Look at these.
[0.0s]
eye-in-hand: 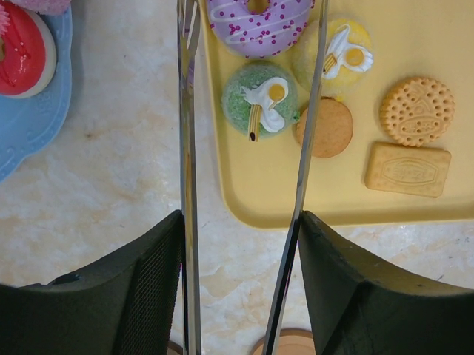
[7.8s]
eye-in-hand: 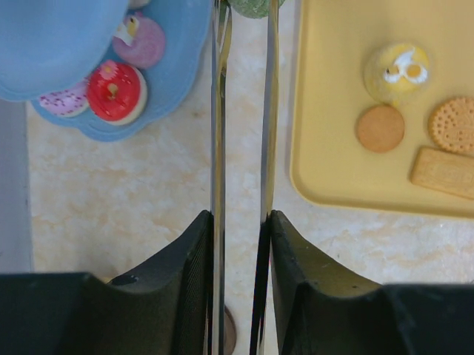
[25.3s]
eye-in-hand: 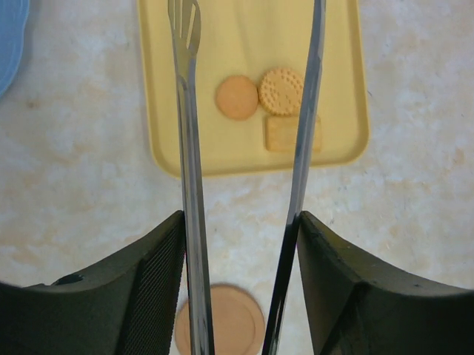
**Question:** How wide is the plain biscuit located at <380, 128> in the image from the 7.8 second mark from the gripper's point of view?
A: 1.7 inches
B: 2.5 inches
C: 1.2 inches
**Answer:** A

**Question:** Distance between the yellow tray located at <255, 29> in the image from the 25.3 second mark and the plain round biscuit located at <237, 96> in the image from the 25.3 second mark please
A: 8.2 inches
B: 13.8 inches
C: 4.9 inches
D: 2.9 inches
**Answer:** D

